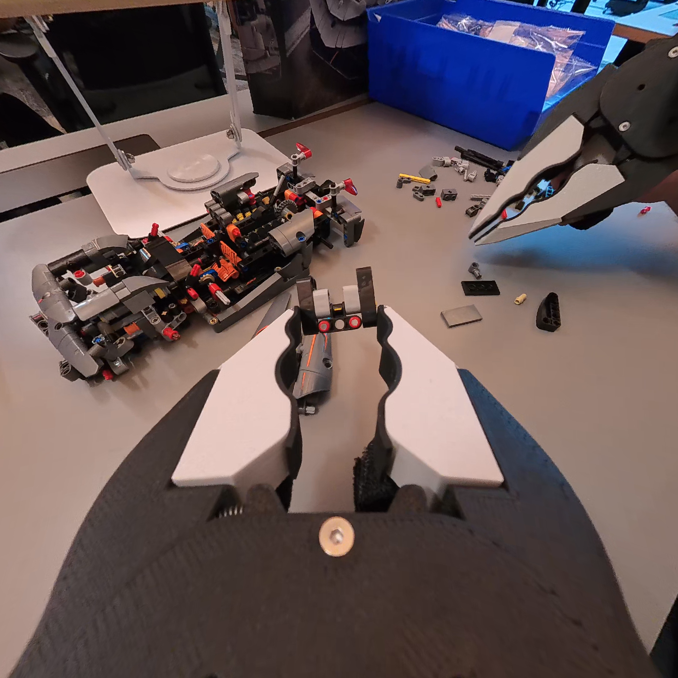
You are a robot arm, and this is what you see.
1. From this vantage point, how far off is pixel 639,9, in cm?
362.5
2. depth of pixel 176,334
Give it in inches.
8.5
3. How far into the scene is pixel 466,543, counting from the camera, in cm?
4.8
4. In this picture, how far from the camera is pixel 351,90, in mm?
488
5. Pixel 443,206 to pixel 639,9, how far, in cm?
639.6
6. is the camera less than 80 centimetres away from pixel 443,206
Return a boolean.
true
